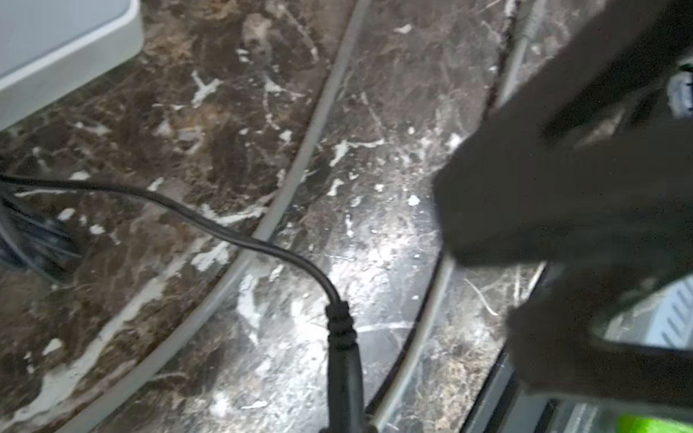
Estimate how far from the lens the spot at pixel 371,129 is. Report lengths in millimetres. 187 millimetres
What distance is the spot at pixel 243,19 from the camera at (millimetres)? 168 millimetres
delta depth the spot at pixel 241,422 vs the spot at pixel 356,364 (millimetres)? 65 millimetres
